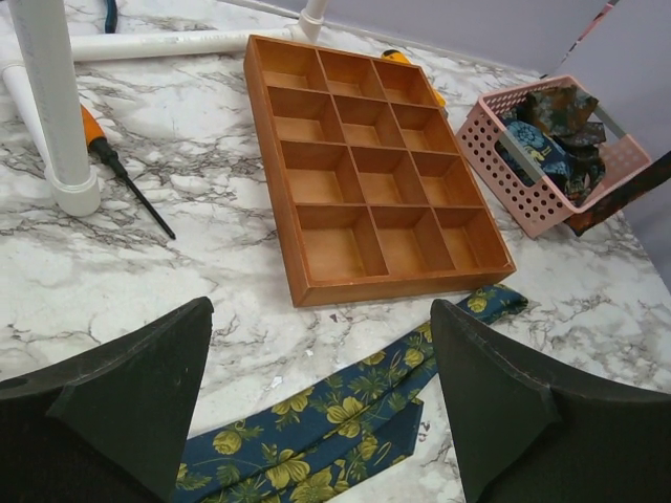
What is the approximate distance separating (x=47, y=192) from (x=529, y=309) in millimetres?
546

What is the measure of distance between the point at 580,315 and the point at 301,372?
402 millimetres

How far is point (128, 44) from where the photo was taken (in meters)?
0.460

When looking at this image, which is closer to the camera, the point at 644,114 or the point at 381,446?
the point at 381,446

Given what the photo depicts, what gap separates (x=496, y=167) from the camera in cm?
58.6

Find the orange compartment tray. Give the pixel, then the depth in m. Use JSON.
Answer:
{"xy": [367, 168], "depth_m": 0.518}

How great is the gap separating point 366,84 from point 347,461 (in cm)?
48.6

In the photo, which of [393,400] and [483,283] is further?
[483,283]

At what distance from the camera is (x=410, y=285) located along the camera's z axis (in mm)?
428

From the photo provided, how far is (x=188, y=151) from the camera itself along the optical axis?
1.469ft

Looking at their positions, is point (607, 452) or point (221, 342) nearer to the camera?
point (607, 452)

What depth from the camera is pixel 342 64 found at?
570 mm

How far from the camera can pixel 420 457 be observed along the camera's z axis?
1.239 ft

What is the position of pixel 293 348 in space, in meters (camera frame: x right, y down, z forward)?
(-0.043, 0.086, 0.384)

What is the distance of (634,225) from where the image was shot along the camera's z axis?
72.1cm

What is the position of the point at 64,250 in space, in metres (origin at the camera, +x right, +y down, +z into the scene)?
(-0.237, -0.005, 0.351)

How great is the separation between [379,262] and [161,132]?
0.904 ft

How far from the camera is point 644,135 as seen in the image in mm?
724

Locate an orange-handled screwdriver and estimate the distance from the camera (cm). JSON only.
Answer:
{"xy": [121, 173], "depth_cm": 39.4}
